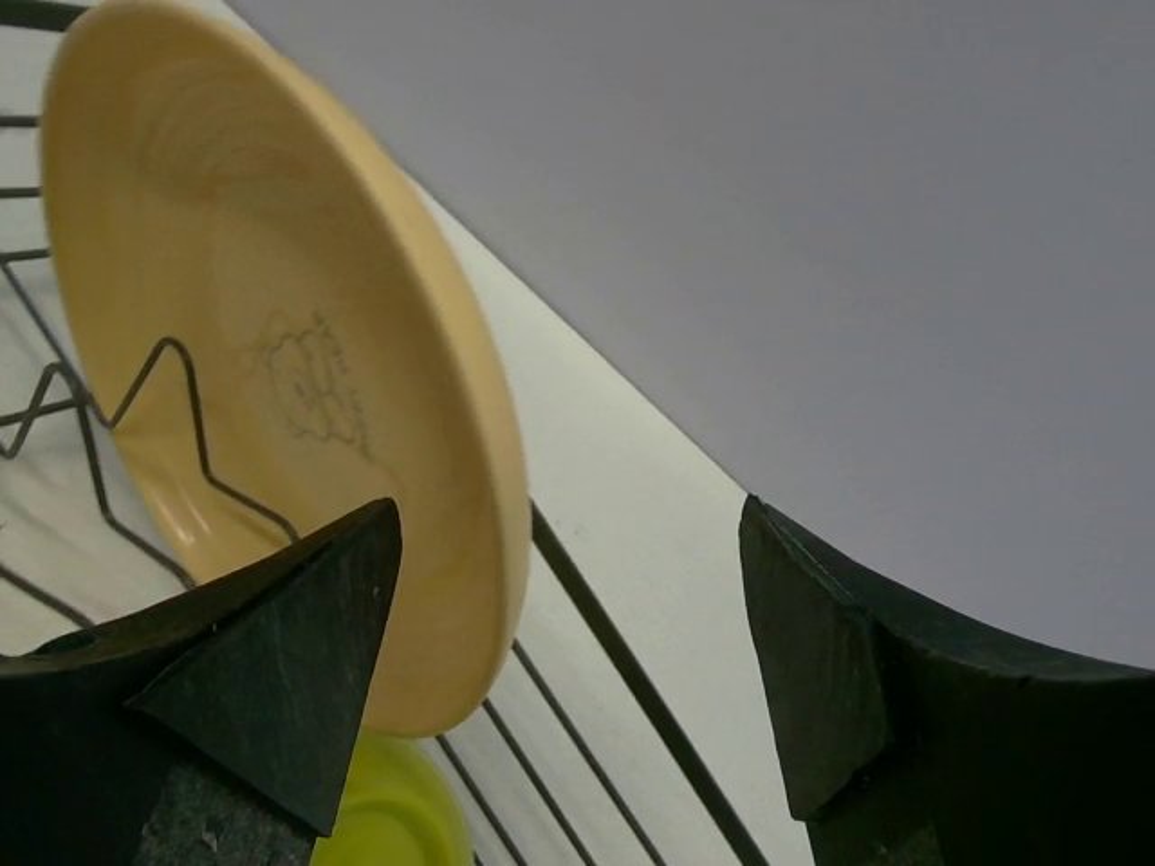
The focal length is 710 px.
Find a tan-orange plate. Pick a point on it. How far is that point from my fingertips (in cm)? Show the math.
Where the fingertips would meet: pixel (566, 517), depth ≈ 14.9 cm
Tan-orange plate: pixel (230, 217), depth ≈ 18.5 cm
Ahead = object depth - fingertip depth = 18.5 - 14.9 = 3.6 cm
Right of the fingertips ≈ -9.0 cm
Down from the fingertips ≈ -7.4 cm
Total distance = sqrt(ahead^2 + right^2 + down^2) = sqrt(3.6^2 + (-9.0)^2 + (-7.4)^2) = 12.2 cm
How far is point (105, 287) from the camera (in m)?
0.218
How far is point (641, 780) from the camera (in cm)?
36.0
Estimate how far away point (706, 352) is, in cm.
48.7
